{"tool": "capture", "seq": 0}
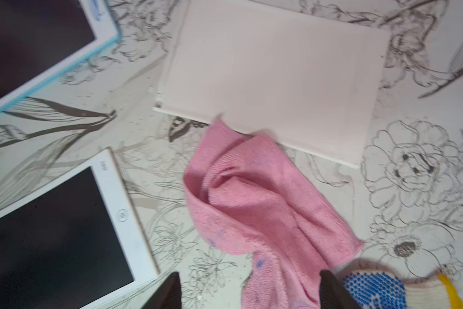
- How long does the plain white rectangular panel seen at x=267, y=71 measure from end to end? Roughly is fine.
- Taking its longest dimension, the plain white rectangular panel seen at x=267, y=71 measures about 10 inches.
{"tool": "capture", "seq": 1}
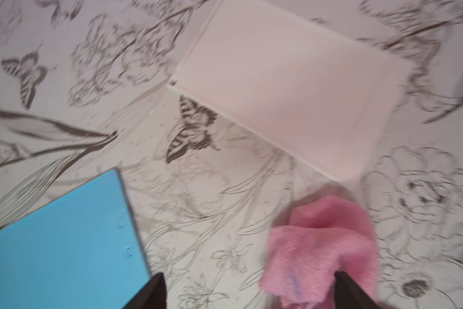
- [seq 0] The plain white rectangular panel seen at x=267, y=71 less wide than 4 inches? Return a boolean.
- false
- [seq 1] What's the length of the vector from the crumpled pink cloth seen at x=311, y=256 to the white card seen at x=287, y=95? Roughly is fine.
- Measured point to point, the crumpled pink cloth seen at x=311, y=256 and the white card seen at x=287, y=95 are 7 inches apart.
